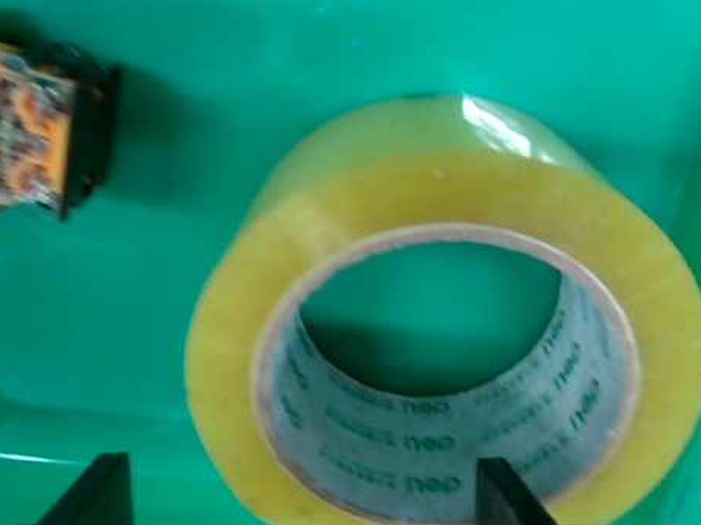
From the green tray at pixel 233,62, is the gripper toward the left or right edge of the image?

right

To line up with the tape, should the gripper head left or head right?

right

is the tape down or up from the green tray at pixel 233,62 in the photo? one word answer

down

